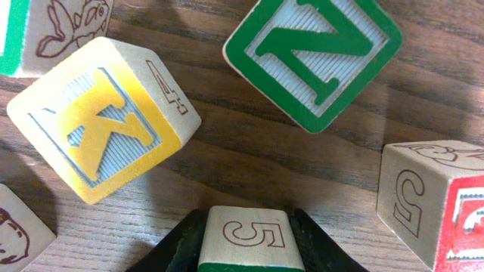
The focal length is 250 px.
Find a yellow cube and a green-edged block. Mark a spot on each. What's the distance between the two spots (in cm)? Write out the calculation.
Yellow cube: pixel (104, 115), depth ≈ 5.6 cm
Green-edged block: pixel (310, 48), depth ≈ 5.3 cm
Difference in the image plane ≈ 4.8 cm
Depth difference = 5.6 - 5.3 = 0.3 cm
Distance = √(difference in the image plane² + depth difference²) = √(4.8² + 0.3²) = 4.8 cm
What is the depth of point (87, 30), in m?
0.069
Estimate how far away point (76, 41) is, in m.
0.066
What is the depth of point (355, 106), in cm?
8.7
